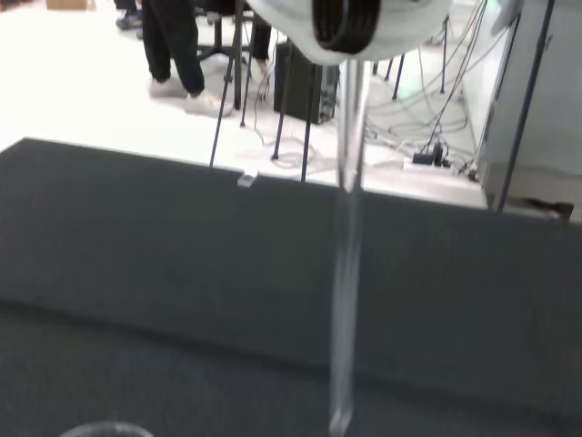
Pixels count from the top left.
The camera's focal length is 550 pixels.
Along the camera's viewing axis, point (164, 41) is 291.0 cm out.
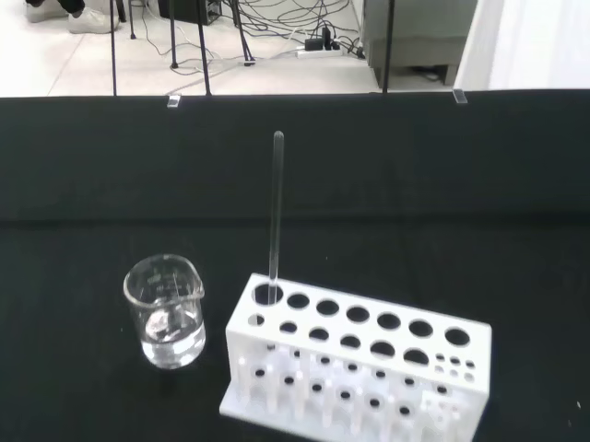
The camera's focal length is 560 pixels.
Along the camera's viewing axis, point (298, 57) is 279.4 cm out.
